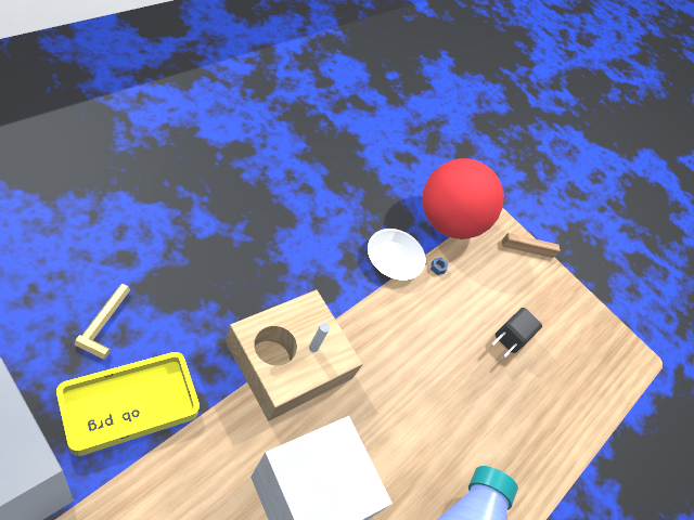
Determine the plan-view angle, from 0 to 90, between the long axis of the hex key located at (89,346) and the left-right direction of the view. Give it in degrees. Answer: 69
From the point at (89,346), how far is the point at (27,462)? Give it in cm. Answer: 11
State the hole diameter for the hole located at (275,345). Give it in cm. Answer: 3
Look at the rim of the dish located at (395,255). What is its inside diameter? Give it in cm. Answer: 5
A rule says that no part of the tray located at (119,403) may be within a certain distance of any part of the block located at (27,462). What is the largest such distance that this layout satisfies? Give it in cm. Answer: 1
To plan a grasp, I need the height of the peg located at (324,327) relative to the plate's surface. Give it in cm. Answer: 3
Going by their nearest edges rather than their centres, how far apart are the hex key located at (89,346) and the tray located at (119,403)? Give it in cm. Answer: 1
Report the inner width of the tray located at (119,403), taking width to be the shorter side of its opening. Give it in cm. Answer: 4
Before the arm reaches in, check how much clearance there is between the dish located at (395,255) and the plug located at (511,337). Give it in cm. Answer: 8
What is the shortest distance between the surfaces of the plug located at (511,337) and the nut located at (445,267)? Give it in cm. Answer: 7
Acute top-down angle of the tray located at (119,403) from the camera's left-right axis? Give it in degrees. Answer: 24
